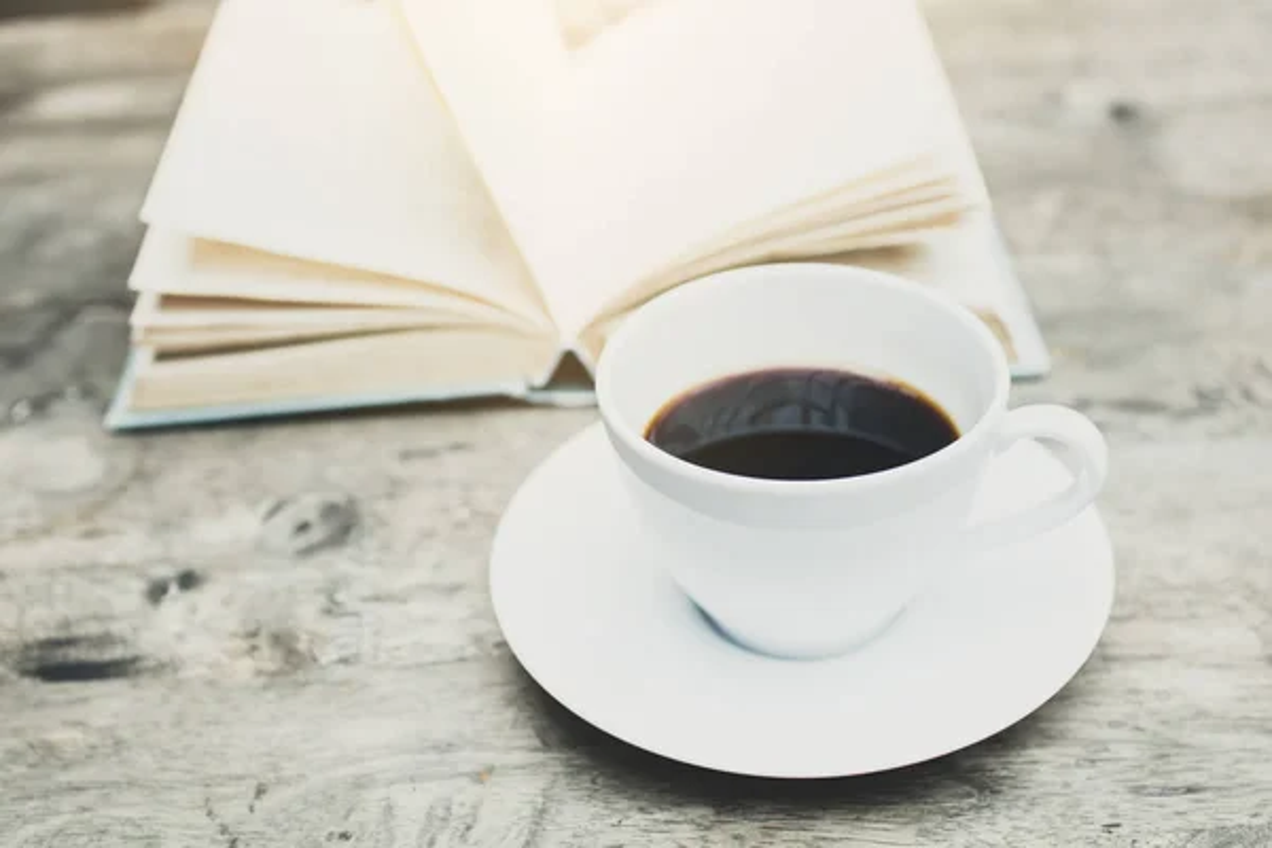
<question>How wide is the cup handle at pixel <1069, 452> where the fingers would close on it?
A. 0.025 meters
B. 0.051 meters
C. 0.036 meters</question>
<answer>A</answer>
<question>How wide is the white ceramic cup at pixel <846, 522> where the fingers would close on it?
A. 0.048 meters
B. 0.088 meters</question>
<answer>B</answer>
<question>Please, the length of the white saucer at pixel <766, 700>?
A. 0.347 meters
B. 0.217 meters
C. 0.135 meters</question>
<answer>C</answer>
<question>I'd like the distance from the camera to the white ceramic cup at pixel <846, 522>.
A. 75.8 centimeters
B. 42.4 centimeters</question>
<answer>B</answer>
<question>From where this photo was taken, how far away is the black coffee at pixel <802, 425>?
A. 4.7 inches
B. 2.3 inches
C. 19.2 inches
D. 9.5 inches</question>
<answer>C</answer>
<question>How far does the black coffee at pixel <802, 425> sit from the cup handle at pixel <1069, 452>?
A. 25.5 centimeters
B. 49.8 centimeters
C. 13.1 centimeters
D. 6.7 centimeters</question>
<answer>D</answer>
